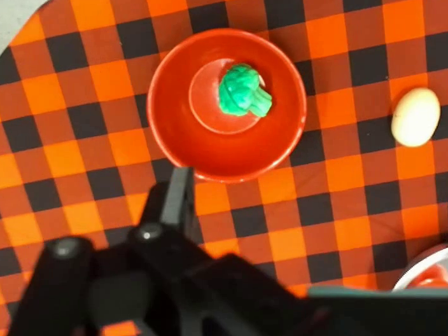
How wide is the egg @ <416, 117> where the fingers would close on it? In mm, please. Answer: 50 mm.
